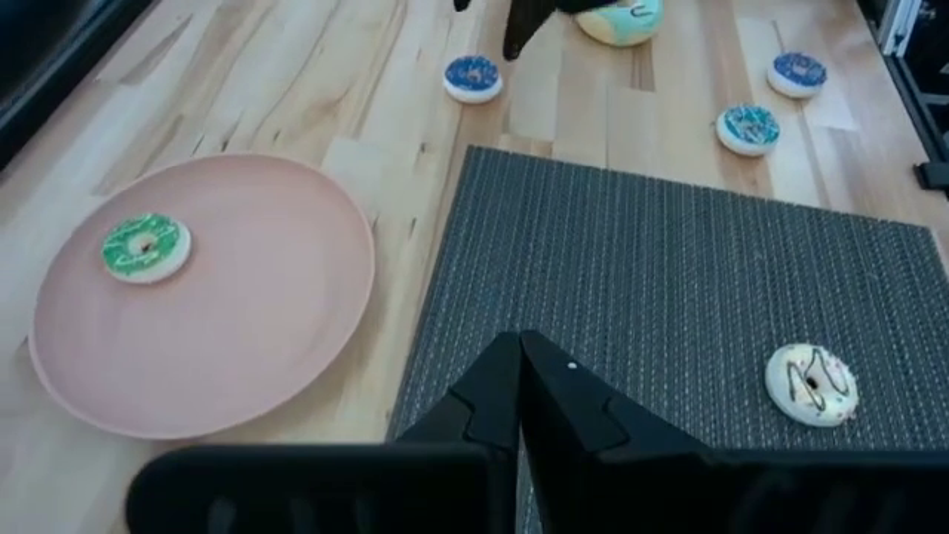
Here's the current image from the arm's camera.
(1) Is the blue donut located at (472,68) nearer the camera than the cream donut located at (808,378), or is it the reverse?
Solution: Looking at the blue donut located at (472,68) and the cream donut located at (808,378), the camera sits closer to the cream donut.
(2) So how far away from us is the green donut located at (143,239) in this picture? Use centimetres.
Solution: The green donut located at (143,239) appears at a camera distance of 30.1 centimetres.
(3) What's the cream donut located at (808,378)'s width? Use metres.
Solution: Side to side, the width of the cream donut located at (808,378) is about 0.050 metres.
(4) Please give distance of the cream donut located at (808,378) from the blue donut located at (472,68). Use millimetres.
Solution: The blue donut located at (472,68) lies at a distance from the cream donut located at (808,378) of about 335 millimetres.
